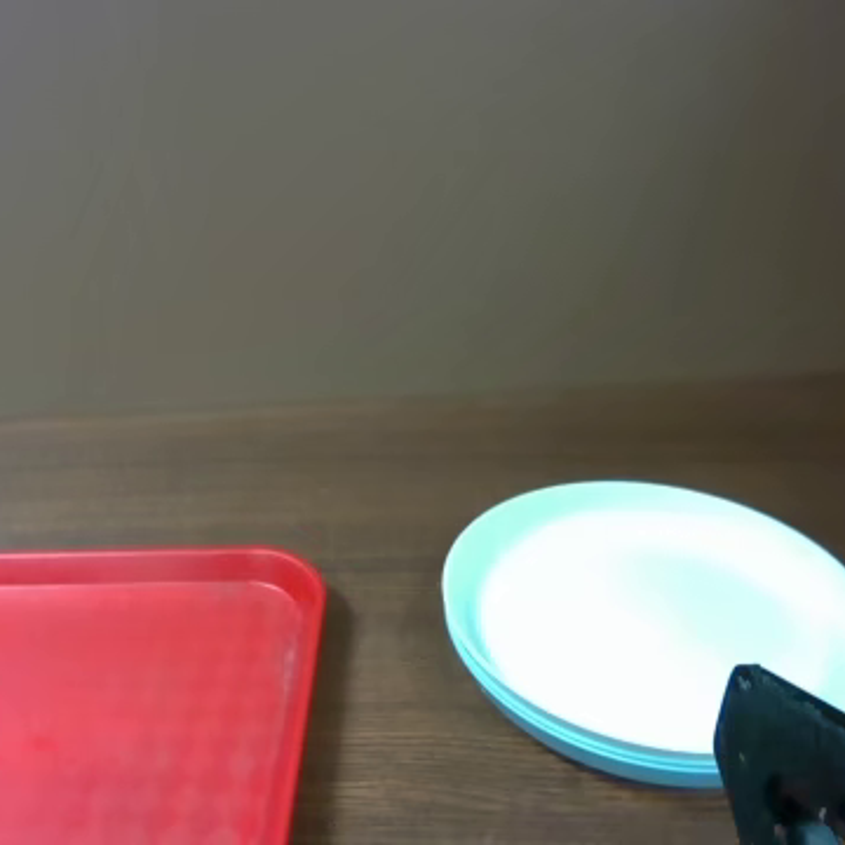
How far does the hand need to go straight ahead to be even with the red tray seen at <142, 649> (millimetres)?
225
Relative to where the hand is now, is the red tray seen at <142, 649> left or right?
left
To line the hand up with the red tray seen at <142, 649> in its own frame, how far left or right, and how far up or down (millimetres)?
106 left and 190 down
